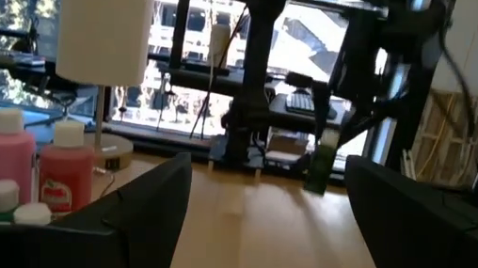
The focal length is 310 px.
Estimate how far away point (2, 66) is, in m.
1.895
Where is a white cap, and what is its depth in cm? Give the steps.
Pixel: (1, 191)
Endpoints: (0, 180), (0, 212)
Size in the image = 212 - 180 = 32 px
True size: about 3.1 cm
Distance = focal length * true size / size in the image = 310 * 3.1 / 32 = 30.0 cm
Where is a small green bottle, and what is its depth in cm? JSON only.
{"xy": [325, 153], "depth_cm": 47.6}
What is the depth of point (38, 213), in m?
0.265
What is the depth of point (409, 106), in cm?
65.4
